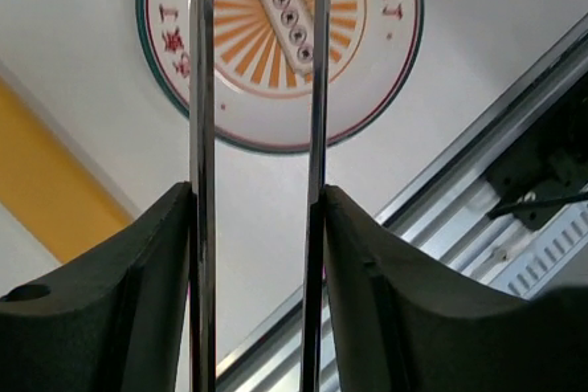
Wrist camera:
1. How far away does the plate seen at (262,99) sit from the point where this was shot?
(1) 579 mm
(2) 370 mm
2
